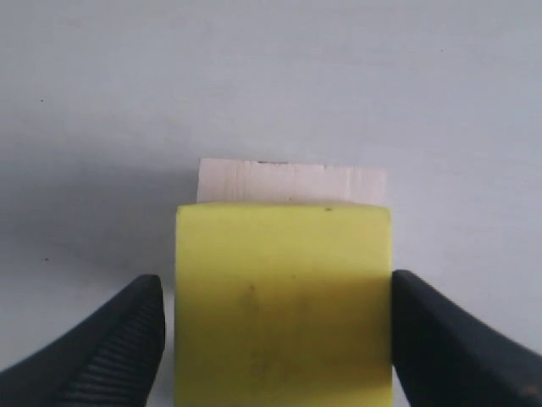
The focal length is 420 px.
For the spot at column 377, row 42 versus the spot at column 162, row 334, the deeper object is the spot at column 377, row 42.
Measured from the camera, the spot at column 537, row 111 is 24.8 cm away.
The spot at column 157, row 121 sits 26.3 cm from the camera.
